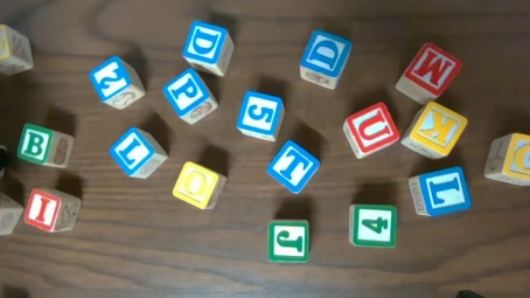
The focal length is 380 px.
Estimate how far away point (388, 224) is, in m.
0.275
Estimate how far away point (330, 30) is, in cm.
31.4
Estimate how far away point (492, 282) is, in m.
0.291
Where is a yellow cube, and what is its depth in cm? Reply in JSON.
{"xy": [438, 126], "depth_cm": 27.1}
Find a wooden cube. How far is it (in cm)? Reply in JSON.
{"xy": [54, 206], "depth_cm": 31.9}
